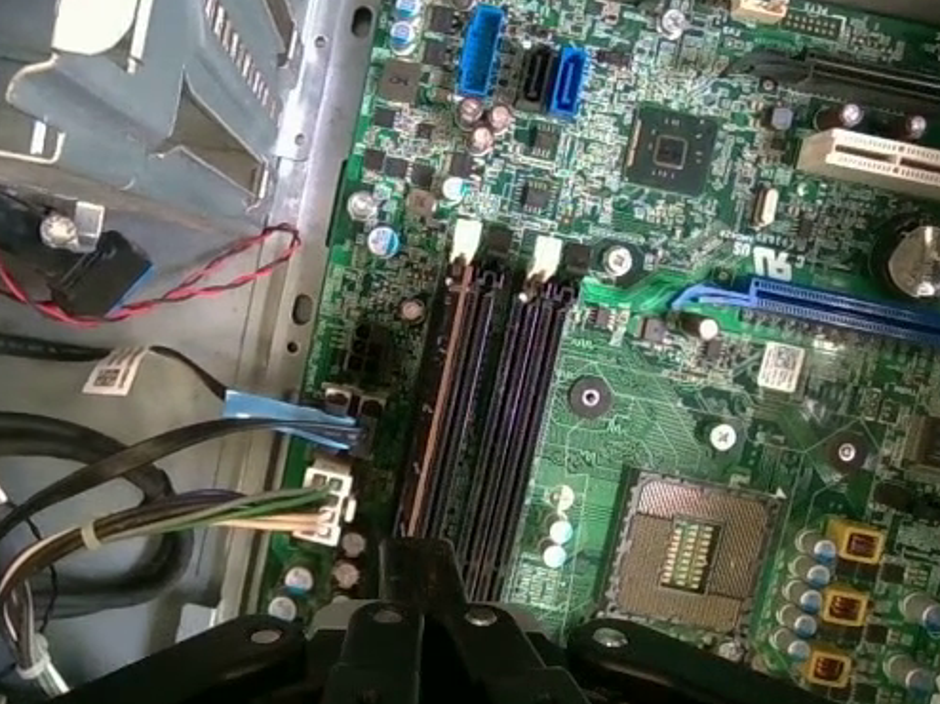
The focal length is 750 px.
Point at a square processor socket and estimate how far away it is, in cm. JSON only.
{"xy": [695, 539], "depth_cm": 21.5}
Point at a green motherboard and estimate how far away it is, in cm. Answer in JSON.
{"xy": [687, 259], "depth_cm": 20.9}
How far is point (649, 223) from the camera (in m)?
0.209
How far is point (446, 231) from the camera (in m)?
0.209
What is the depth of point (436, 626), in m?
0.115
